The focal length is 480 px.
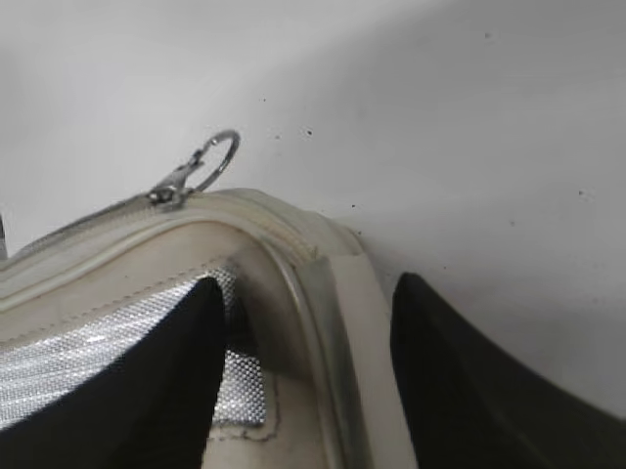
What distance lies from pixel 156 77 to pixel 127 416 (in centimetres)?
25.4

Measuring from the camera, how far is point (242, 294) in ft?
0.402

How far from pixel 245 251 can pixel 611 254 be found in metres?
0.171

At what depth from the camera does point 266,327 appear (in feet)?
0.391

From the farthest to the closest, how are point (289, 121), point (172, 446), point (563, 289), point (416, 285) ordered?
point (289, 121) > point (563, 289) > point (416, 285) > point (172, 446)

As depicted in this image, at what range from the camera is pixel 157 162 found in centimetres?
28.2

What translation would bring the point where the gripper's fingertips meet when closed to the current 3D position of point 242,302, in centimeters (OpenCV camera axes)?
(-1.7, -0.4, 0.1)

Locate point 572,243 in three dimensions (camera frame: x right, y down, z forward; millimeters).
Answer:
(115, 12, 216)

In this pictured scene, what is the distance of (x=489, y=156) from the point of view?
0.228 m

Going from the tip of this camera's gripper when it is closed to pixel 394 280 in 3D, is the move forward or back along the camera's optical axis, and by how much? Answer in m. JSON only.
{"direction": "forward", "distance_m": 0.118}

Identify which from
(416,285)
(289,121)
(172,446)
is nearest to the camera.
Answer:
(172,446)

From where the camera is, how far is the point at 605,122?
214mm

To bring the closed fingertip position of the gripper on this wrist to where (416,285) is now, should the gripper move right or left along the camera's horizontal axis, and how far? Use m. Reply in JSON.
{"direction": "right", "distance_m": 0.024}

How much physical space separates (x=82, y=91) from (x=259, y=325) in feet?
0.810

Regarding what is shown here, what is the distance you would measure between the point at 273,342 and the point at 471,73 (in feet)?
0.570

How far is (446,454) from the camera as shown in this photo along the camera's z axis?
0.083 metres

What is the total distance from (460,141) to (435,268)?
2.46 inches

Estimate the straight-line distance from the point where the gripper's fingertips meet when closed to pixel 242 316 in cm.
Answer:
1.7

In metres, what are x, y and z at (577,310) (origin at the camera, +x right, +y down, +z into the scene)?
(0.116, 0.041, 0.214)

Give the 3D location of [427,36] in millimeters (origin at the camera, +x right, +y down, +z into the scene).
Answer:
(56, -89, 239)

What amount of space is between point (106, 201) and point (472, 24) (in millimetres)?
227

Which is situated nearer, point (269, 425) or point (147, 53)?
point (269, 425)

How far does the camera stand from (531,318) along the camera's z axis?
0.719ft

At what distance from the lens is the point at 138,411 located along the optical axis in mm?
68

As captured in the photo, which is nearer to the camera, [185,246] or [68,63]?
[185,246]

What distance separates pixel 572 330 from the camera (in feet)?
0.702

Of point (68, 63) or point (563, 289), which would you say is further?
point (68, 63)
